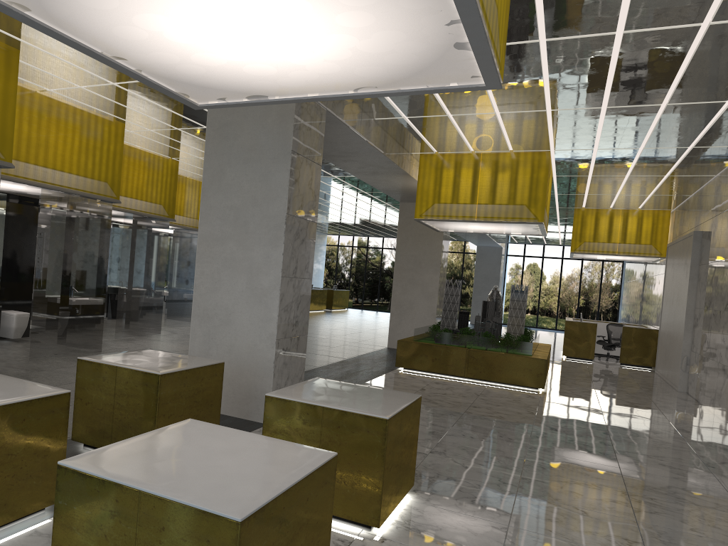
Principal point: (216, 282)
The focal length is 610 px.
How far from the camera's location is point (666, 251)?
2232 centimetres

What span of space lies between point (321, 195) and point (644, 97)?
641 inches

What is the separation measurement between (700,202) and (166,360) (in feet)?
58.8

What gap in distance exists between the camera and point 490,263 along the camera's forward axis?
41288 millimetres

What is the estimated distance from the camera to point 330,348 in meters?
20.5

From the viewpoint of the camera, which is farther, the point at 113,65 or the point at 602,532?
the point at 602,532

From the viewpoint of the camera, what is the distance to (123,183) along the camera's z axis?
18.1 meters

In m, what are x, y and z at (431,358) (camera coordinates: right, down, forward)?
(5.76, 2.05, 16.31)

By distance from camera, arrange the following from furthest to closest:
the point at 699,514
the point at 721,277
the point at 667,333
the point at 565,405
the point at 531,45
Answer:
the point at 667,333, the point at 721,277, the point at 565,405, the point at 531,45, the point at 699,514

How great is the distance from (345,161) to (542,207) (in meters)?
4.86

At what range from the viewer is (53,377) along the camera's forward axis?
12.0m

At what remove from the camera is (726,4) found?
6928 millimetres

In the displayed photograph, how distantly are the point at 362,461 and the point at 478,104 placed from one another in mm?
8359

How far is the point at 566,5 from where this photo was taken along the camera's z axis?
7260 mm

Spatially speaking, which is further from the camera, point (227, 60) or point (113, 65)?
point (113, 65)

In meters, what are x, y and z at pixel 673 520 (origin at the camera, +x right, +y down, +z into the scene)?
(5.17, 2.70, 6.88)

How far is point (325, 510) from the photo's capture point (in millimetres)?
4273

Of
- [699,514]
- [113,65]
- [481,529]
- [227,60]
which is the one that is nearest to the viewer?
[227,60]

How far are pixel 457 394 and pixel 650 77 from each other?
734cm

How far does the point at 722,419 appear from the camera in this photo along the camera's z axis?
13198 millimetres

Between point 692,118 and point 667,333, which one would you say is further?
point 667,333

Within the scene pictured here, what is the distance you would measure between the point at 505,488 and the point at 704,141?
10091 mm

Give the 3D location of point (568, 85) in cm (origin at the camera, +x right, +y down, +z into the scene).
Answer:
(582, -325, 1002)
